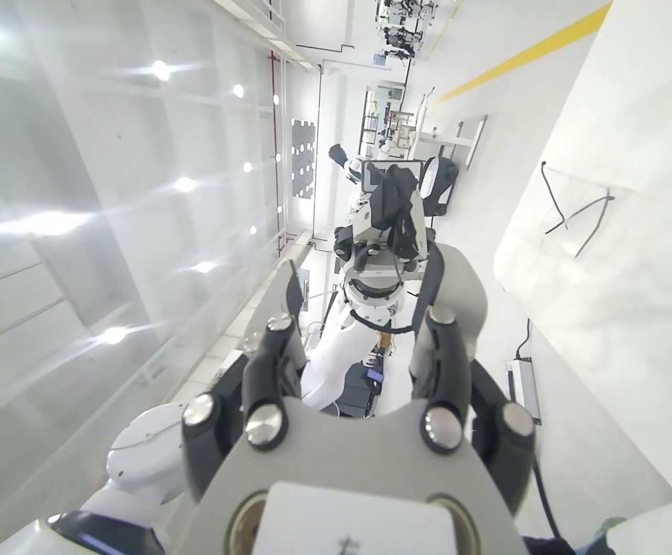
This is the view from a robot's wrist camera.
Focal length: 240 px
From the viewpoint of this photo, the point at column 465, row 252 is 2.1 m away.
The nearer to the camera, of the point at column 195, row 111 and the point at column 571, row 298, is the point at column 571, row 298.
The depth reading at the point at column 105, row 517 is 0.3 m.
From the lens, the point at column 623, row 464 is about 0.7 m away.
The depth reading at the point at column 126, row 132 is 3.6 m.
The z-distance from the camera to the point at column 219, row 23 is 4.8 m.
